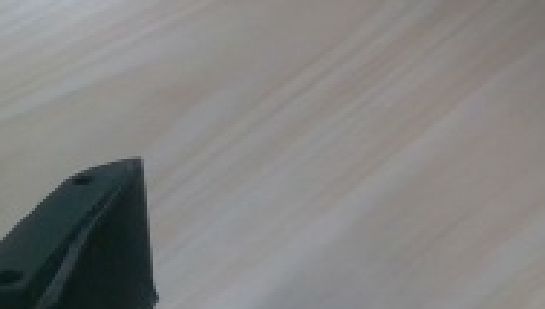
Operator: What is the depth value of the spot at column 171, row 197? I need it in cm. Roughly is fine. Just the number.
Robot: 16
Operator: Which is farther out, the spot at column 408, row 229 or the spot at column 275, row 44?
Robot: spot at column 275, row 44
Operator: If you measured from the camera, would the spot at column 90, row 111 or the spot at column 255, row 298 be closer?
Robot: spot at column 255, row 298
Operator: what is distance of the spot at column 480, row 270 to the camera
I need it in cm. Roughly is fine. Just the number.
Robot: 15
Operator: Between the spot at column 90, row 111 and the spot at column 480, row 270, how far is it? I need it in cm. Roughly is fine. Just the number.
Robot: 11
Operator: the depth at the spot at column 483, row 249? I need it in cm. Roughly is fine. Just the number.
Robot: 15
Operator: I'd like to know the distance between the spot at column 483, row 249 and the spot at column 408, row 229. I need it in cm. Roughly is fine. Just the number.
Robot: 2
